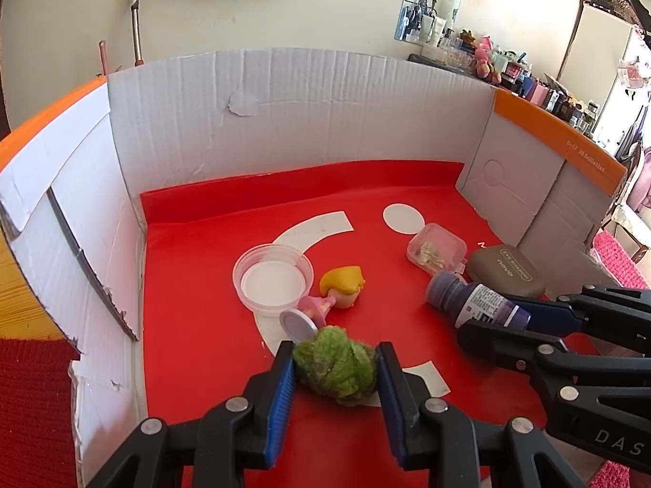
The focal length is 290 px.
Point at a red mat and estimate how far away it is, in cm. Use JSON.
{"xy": [202, 307], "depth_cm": 13.8}
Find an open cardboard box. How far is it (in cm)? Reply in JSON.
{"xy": [287, 103], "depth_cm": 15.2}
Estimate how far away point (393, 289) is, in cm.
16.5
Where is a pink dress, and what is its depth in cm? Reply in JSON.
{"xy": [319, 309], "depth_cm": 12.9}
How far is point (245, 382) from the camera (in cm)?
11.7
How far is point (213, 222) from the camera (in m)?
0.178
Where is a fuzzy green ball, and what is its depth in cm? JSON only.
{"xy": [338, 365], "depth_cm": 10.4}
